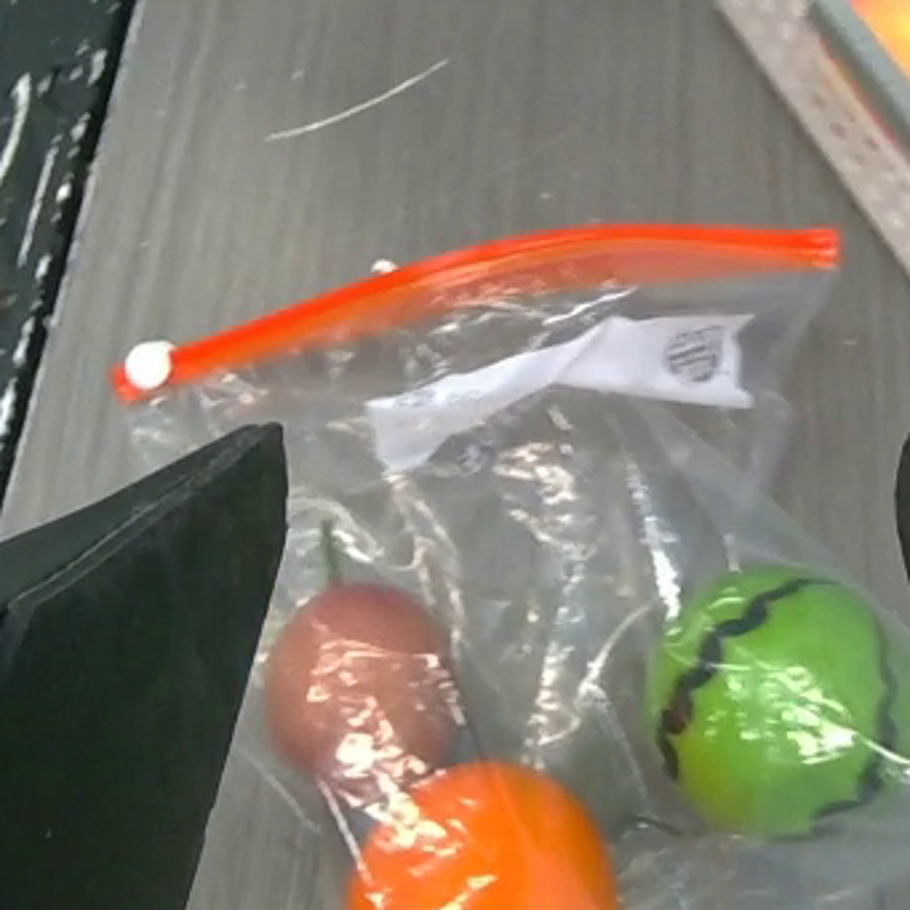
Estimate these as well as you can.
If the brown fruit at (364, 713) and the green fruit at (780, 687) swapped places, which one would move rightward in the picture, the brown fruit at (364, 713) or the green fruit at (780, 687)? The brown fruit
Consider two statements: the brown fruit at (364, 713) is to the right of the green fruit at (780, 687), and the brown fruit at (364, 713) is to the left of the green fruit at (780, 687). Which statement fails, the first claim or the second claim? The first claim
